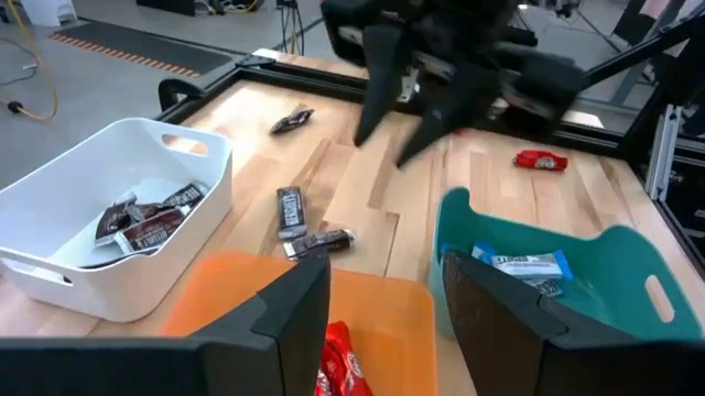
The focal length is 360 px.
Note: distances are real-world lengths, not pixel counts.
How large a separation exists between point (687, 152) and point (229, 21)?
410.8cm

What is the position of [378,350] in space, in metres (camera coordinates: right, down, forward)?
(0.019, 0.127, 0.303)

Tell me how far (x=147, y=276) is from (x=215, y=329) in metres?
0.265

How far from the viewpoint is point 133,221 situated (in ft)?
1.184

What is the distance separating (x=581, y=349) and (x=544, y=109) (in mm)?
208

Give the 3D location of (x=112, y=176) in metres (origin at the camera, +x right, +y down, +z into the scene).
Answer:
(-0.267, -0.027, 0.389)

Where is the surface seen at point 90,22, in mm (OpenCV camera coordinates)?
(-2471, -1671, 3293)

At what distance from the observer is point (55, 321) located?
29.3 centimetres

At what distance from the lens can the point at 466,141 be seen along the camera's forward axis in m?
0.602

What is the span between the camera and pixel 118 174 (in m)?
0.397

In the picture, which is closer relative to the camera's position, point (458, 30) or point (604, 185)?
point (458, 30)

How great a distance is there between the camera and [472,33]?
228 mm

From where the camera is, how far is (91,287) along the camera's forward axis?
25.7 cm

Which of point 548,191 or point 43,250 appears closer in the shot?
point 43,250

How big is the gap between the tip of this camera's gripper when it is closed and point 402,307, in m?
0.200

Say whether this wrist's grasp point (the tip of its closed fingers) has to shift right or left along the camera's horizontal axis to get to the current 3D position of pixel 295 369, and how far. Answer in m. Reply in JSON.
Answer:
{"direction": "left", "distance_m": 0.022}

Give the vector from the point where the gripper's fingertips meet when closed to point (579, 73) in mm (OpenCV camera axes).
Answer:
(119, -93, 94)

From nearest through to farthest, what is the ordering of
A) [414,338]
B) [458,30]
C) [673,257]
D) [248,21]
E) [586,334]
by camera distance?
[586,334] < [458,30] < [414,338] < [673,257] < [248,21]

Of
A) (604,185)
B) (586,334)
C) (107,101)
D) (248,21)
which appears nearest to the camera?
(586,334)

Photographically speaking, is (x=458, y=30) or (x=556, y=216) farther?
(x=556, y=216)

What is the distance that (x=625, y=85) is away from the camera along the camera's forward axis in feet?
9.919

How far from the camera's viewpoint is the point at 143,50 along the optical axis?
2956 mm

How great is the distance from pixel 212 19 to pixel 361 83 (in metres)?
3.818

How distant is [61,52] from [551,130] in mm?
3645

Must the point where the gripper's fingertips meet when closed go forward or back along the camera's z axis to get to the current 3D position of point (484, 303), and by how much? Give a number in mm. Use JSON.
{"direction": "back", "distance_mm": 30}

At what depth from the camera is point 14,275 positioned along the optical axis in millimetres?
274

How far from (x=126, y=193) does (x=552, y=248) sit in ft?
1.571
